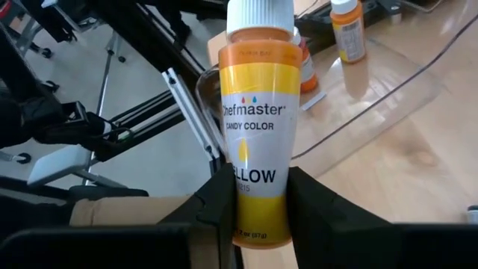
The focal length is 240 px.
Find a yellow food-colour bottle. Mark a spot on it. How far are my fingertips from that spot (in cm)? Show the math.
Where the fingertips would meet: pixel (261, 175), depth: about 10.9 cm
Yellow food-colour bottle: pixel (258, 112), depth: about 8.5 cm
Forward = object depth - fingertip depth = 8.5 - 10.9 = -2.4 cm
Right of the fingertips: about -0.4 cm
Down from the fingertips: about -2.6 cm
Distance = sqrt(forward^2 + right^2 + down^2) = sqrt((-2.4)^2 + (-0.4)^2 + (-2.6)^2) = 3.6 cm
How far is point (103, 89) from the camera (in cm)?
260.5
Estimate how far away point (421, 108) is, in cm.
27.2
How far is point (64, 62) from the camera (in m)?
3.61
